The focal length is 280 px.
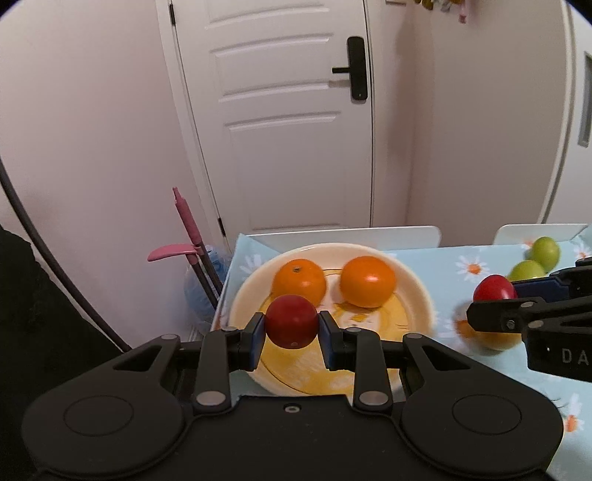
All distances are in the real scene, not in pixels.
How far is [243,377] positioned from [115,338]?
0.313m

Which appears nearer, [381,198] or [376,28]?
[376,28]

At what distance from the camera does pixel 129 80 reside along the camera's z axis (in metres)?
0.664

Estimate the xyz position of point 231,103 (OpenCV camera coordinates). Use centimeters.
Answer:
(-25.6, -63.9, 100.7)

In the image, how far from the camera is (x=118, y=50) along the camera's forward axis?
0.565 m

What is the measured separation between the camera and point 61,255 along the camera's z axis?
471 millimetres

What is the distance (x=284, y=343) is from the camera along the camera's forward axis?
0.141 meters

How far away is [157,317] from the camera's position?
2.876 feet

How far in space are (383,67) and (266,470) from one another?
3.960ft

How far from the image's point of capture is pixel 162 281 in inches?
36.86

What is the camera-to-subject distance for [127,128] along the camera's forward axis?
0.703 meters

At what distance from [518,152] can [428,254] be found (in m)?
0.382

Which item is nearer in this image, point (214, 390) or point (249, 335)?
point (214, 390)

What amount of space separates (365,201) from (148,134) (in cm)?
99.4

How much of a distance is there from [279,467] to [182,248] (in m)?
0.503

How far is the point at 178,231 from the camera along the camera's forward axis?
42.81 inches

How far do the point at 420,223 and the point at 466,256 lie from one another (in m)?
0.889

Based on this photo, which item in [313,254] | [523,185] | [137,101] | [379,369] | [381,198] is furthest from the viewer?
[381,198]

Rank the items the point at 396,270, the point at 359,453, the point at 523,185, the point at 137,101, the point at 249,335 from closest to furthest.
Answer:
the point at 359,453 < the point at 249,335 < the point at 396,270 < the point at 523,185 < the point at 137,101

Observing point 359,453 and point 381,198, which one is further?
point 381,198

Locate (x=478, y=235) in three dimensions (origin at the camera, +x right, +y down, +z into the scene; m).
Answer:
(0.527, -0.059, 0.657)

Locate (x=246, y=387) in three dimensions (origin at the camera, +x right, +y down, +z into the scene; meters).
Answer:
(-0.043, 0.122, 0.234)

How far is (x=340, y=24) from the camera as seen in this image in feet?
2.538
